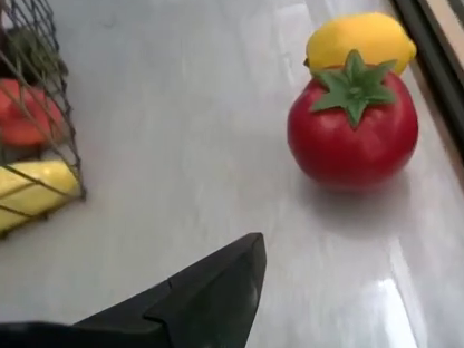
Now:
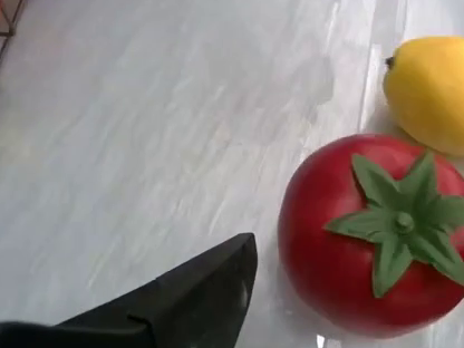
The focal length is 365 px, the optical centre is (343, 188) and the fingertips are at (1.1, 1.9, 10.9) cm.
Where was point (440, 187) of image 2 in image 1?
[365, 63]
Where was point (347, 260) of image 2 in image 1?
[329, 121]
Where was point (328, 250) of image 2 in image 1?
[317, 122]
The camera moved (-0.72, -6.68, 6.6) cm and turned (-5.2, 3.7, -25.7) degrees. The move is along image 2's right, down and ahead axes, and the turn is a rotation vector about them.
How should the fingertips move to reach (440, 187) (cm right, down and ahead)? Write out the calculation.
Same point in image 1: (365, 63)
Lens distortion: small
With the camera's turn undone = (365, 63) rotated by (5.2, -3.7, 25.7) degrees = (403, 44)
Disparity in y = 44 - 187 = -143 px
Pixels from centre = 44 - 188 = -144 px
Depth = (focal length × move down - pixels from centre × move ahead) / disparity = (365 × (-6.68) - (-144) × 6.6) / (-143) = (-2438.2 - (-950.4)) / (-143) = -1487.8 / (-143) = 10.4 cm
Right of the camera = (x - centre x) × depth / focal length = (440 - 343) × 10.4 / 365 = 2.8 cm
Down from the camera = (y - centre y) × depth / focal length = (187 - 188) × 10.4 / 365 = 0.0 cm
From the fingertips = (right, down, depth) - fingertips = (2.8, 0.0, 10.4) - (1.1, 1.9, 10.9) = (1.7, -1.9, -0.5) cm
Between the fingers? no
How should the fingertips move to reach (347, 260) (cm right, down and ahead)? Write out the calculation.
Same point in image 1: (329, 121)
Lens distortion: small
With the camera's turn undone = (329, 121) rotated by (5.2, -3.7, 25.7) degrees = (344, 82)
Disparity in y = 82 - 260 = -178 px
Pixels from centre = 82 - 188 = -106 px
Depth = (focal length × move down - pixels from centre × move ahead) / disparity = (365 × (-6.68) - (-106) × 6.6) / (-178) = (-2438.2 - (-699.6)) / (-178) = -1738.6 / (-178) = 9.8 cm
Right of the camera = (x - centre x) × depth / focal length = (347 - 343) × 9.8 / 365 = 0.1 cm
Down from the camera = (y - centre y) × depth / focal length = (260 - 188) × 9.8 / 365 = 1.9 cm
From the fingertips = (right, down, depth) - fingertips = (0.1, 1.9, 9.8) - (1.1, 1.9, 10.9) = (-1.0, 0.0, -1.1) cm
Between the fingers? yes
